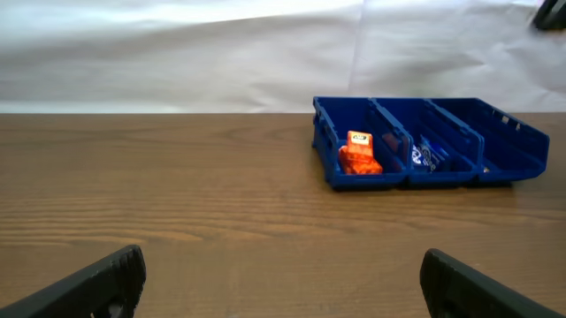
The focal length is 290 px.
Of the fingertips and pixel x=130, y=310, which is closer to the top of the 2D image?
The fingertips.
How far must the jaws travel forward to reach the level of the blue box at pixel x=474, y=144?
29.4cm.
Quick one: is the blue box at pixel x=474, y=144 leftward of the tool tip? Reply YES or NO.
NO.
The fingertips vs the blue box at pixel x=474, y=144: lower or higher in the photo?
Lower.
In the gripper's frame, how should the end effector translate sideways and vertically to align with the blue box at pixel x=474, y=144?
24.5cm right, 7.7cm down.
